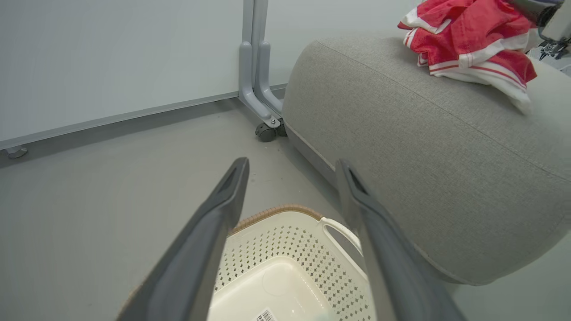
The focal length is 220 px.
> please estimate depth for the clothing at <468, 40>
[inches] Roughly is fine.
The clothing at <468, 40> sits about 12 in away.
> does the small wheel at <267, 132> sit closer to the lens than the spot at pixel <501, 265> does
no
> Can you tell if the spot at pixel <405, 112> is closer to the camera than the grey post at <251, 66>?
yes
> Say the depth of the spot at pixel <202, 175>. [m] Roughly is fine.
Somewhere near 0.55 m.
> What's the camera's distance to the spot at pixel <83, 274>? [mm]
357 mm from the camera.
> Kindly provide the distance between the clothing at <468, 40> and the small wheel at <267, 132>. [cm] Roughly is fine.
Just about 49 cm.
